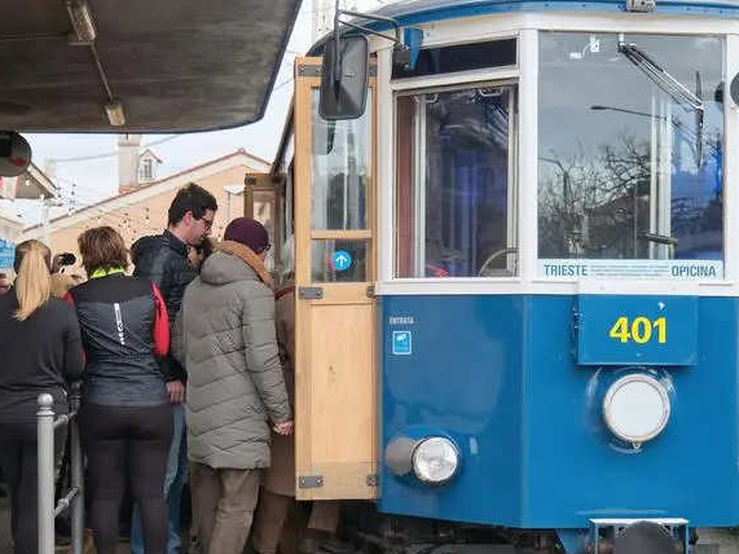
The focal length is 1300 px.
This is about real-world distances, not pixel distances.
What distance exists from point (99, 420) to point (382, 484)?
1388 mm

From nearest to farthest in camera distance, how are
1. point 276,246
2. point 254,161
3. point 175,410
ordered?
point 175,410 → point 276,246 → point 254,161

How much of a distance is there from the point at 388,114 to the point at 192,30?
4029 mm

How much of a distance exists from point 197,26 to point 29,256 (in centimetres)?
413

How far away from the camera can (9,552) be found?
8.47m

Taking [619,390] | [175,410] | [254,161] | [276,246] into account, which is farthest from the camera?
[254,161]

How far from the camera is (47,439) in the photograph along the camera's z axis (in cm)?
539

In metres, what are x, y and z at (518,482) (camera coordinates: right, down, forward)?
(0.68, 0.94, 5.98)

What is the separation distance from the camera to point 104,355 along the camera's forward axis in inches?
245

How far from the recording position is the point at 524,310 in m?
6.00

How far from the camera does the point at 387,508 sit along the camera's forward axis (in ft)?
20.6

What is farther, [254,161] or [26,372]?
[254,161]

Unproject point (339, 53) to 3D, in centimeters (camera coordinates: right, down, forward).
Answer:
(-14, -104, 606)

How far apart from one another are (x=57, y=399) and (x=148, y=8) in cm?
408

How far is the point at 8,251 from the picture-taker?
28.1m

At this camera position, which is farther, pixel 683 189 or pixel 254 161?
pixel 254 161

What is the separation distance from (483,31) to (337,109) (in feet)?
2.62

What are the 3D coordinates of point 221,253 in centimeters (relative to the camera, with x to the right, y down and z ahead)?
(-73, -12, 646)

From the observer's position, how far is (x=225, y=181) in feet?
157

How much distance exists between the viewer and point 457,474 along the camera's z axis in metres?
6.12

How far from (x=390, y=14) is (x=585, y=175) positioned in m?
1.28

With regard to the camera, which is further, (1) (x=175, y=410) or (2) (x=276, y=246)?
(2) (x=276, y=246)

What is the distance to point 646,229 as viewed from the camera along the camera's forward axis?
6136 millimetres
